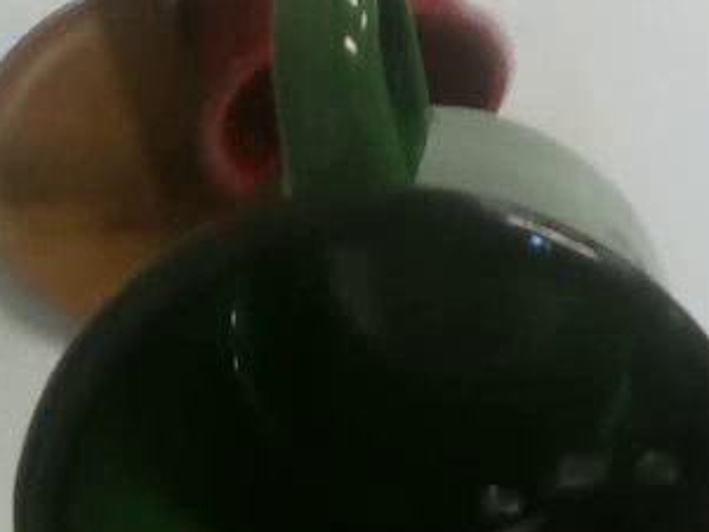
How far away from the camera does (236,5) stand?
0.408 m

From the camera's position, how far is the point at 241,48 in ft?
1.336

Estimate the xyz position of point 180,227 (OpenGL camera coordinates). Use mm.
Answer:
(-61, 14, -501)

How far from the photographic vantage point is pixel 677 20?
54.9 centimetres

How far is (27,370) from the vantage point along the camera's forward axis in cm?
49.8

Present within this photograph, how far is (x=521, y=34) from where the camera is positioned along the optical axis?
1.801 ft

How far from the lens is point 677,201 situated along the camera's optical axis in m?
0.515

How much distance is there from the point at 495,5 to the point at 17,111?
186 millimetres

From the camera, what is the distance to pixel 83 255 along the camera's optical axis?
1.623ft

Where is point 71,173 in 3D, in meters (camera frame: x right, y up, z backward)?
(-0.099, 0.033, -0.507)

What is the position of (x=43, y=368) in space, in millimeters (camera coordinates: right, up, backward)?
(-106, -35, -499)

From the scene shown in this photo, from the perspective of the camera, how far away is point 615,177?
520mm

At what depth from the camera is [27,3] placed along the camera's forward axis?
0.560 metres

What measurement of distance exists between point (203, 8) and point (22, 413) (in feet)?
0.526
